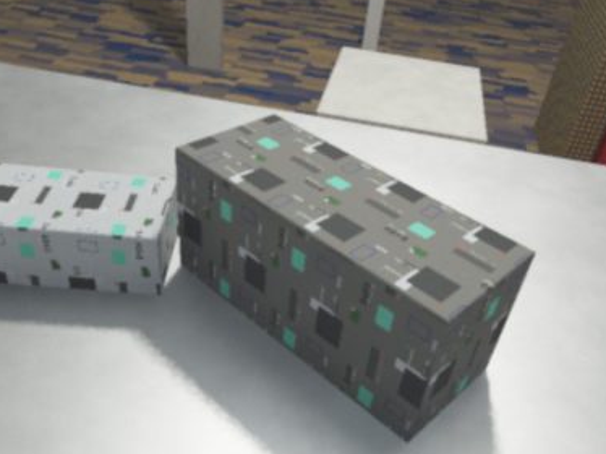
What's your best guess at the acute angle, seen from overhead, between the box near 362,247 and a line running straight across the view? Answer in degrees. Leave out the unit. 44
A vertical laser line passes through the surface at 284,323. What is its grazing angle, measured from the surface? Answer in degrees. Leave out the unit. 0
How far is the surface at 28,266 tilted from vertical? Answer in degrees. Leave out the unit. 0
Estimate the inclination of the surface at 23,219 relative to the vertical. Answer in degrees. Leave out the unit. 88
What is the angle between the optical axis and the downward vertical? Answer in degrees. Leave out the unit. 56
